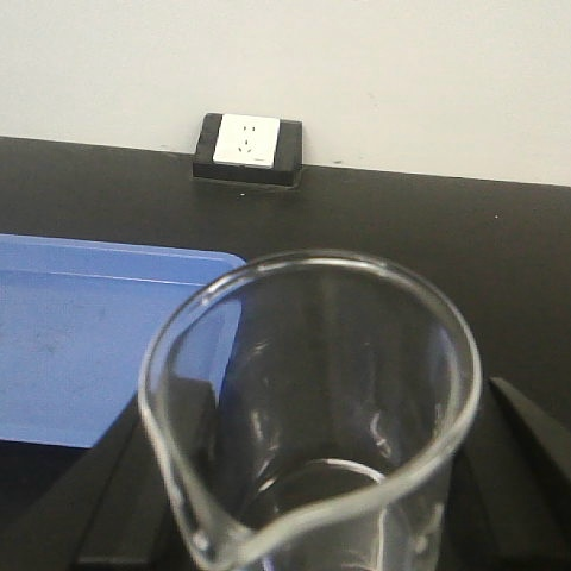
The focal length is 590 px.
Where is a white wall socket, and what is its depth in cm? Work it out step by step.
Pixel: (246, 139)
Opposite edges: (217, 138), (276, 143)
Apparent size = sqrt((276 - 217)^2 + (143 - 138)^2) = 59 px
True size: about 8.7 cm
Distance from the camera = focal length * true size / apparent size = 590 * 8.7 / 59 = 87.0 cm
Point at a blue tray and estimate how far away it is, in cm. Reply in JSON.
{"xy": [51, 320], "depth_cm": 55.1}
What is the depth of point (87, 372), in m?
0.497
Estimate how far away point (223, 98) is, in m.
0.883
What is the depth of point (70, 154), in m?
0.902
